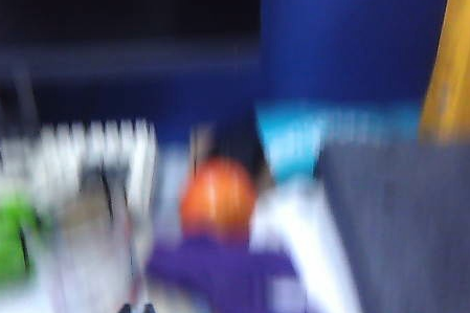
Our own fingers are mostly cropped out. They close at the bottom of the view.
the purple strap @ x=242, y=285 lateral offset from jaws (inches; count left as positive) ... -2.0
end effector to the purple strap @ x=242, y=285 axial (inches) ... 6.8
